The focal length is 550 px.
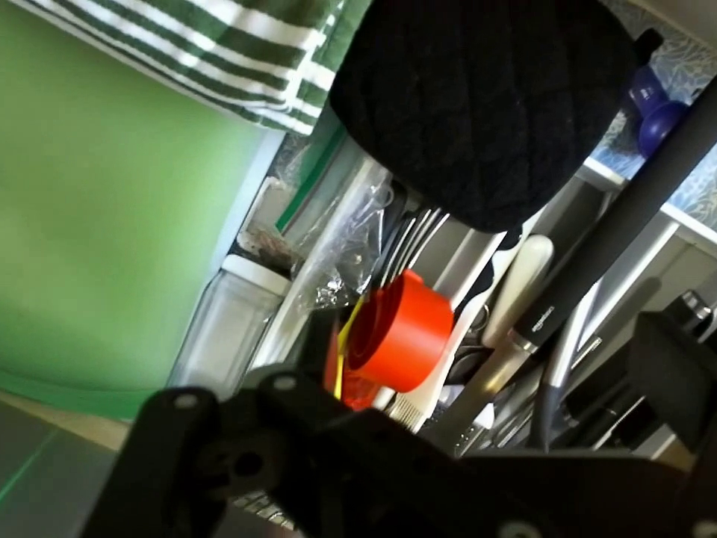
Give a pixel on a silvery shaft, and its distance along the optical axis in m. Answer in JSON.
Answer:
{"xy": [547, 406], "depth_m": 0.431}

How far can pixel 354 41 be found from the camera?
34.3cm

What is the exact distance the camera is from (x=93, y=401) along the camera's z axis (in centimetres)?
49.0

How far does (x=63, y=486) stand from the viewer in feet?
0.872

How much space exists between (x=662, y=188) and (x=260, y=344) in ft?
1.068

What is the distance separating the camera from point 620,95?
0.351m

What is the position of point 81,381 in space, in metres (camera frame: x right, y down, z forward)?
(-0.239, 0.097, 0.482)

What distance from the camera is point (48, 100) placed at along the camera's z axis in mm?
394

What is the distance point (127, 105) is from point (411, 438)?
1.231 ft

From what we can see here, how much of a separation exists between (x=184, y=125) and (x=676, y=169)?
33.4cm

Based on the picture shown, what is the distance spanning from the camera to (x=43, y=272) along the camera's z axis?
17.50 inches

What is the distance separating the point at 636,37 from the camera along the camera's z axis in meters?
0.370

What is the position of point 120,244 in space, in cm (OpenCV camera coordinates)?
(-18.4, -1.9, 43.3)

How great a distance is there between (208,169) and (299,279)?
4.24 inches

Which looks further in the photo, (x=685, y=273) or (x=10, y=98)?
(x=685, y=273)

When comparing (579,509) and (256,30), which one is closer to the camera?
(579,509)

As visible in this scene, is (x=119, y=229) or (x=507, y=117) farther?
(x=119, y=229)

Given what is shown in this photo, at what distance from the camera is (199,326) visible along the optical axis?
0.477 meters
